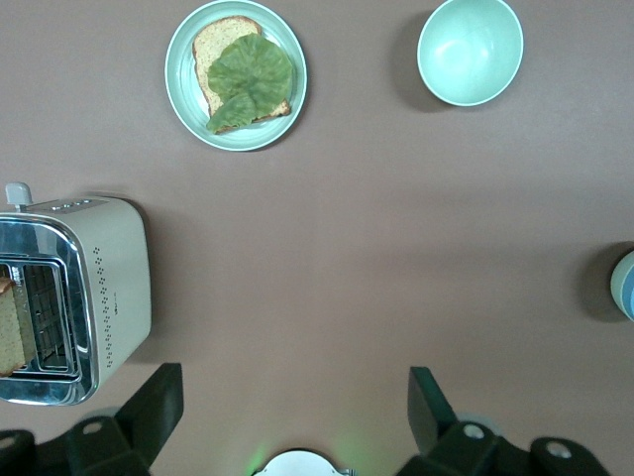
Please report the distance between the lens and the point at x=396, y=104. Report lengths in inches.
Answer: Somewhere near 22.0 in.
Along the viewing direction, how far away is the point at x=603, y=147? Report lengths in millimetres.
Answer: That's 566 mm.
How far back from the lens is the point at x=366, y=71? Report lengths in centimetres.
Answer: Looks like 55.0 cm.
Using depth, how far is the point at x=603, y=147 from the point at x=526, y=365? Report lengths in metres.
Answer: ~0.371 m
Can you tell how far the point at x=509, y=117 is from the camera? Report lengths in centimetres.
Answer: It's 55.9 cm away.
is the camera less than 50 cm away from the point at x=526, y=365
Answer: no
